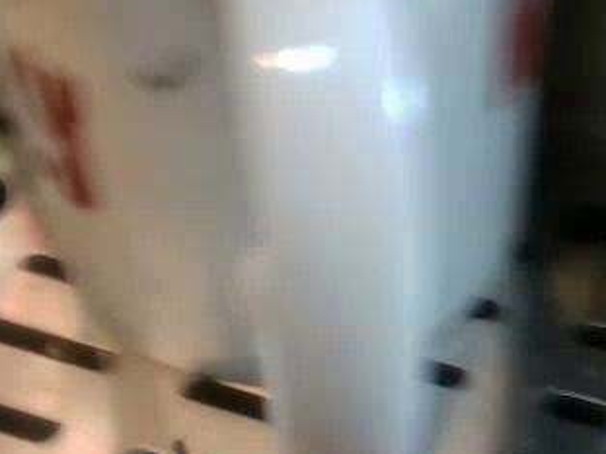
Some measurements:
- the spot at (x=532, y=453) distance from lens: 7.0 in.
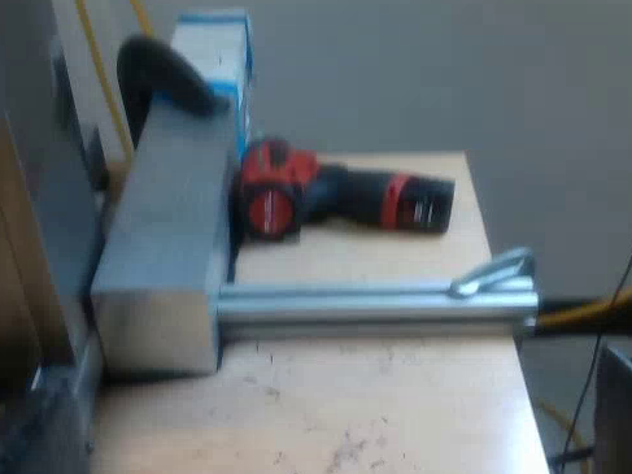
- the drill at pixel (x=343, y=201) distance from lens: 28.1 in.
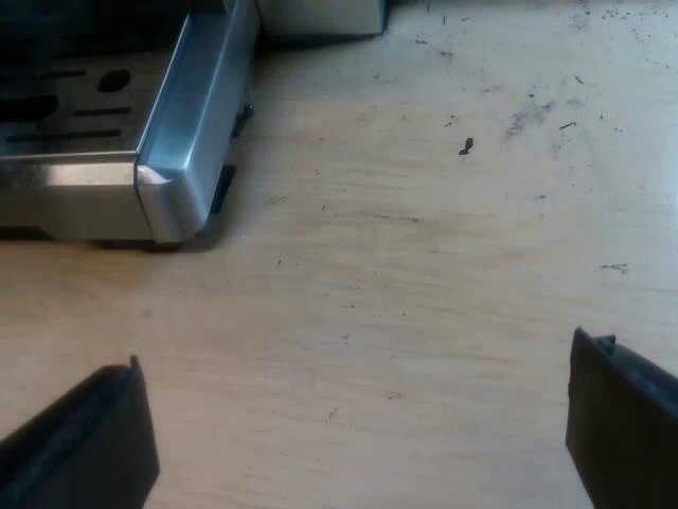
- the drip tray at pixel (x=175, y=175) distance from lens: 12.6 in.
